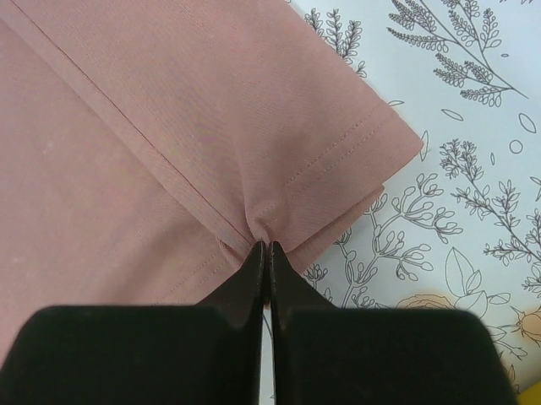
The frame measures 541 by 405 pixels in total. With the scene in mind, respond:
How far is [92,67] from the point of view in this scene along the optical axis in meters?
0.154

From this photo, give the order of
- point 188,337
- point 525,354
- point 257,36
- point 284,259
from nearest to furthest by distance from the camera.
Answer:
point 188,337, point 284,259, point 257,36, point 525,354

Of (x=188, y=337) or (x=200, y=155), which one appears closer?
(x=188, y=337)

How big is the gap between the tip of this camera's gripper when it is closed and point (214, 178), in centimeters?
4.1

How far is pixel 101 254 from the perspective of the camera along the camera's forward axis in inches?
6.64

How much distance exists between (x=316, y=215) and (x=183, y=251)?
0.223 ft

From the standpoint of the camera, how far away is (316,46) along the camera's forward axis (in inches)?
5.68

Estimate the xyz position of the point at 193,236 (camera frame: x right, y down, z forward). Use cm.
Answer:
(-3.8, 1.5, 16.3)

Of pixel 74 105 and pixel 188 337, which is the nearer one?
pixel 188 337

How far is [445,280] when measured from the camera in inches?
6.43

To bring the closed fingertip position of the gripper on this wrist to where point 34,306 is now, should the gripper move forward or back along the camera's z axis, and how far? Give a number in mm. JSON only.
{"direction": "forward", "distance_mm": 30}

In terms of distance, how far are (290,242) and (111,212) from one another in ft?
0.299

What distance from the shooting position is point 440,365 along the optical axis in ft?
0.098

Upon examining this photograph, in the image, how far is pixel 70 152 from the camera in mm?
165

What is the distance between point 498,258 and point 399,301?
52mm

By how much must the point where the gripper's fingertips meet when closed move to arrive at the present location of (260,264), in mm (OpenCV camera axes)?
(-2, 1, -36)

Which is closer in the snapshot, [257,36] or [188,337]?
[188,337]

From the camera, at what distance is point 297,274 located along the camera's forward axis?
0.103 metres

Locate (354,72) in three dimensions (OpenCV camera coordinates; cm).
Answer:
(3.8, -6.2, 15.2)

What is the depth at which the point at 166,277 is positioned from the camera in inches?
6.60

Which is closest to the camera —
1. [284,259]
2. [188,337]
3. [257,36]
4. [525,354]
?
[188,337]

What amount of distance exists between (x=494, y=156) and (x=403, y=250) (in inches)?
2.38

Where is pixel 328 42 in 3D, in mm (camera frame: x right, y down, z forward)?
(26, -75, 151)

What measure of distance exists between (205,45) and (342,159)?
8.0 cm

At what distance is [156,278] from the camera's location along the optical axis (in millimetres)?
168

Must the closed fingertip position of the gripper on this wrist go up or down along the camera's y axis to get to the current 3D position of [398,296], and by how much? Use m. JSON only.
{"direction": "down", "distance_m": 0.026}

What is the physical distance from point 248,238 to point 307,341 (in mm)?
124
